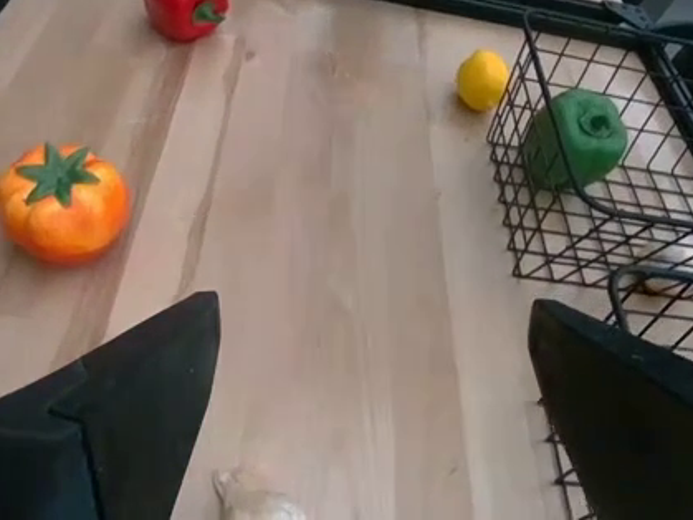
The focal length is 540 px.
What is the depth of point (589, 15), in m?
0.70
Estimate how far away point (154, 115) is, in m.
0.46
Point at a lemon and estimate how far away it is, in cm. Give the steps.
Position in the image: (483, 73)
Edges: (462, 100), (502, 60)
Apparent span = √((502 − 462)² + (100 − 60)²) = 57 px
Physical span ≈ 5.3 cm
Depth = focal length × physical span ÷ apparent span = 540 × 5.3 ÷ 57 = 50.2 cm
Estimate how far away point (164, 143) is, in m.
0.44
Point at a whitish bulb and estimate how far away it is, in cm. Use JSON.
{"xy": [237, 479], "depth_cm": 30.2}
